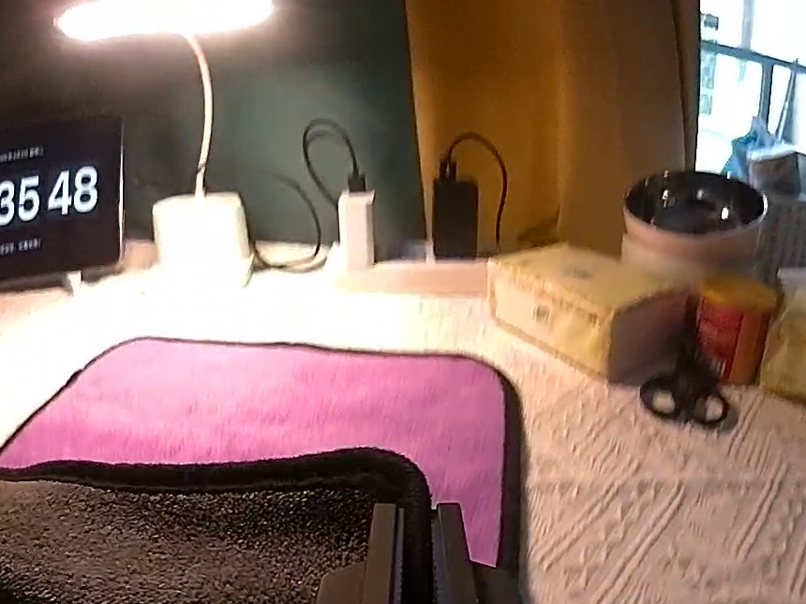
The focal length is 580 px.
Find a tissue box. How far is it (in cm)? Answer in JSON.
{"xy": [610, 318], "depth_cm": 33.9}
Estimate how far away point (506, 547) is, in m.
0.235
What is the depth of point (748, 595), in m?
0.204
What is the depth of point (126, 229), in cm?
57.2
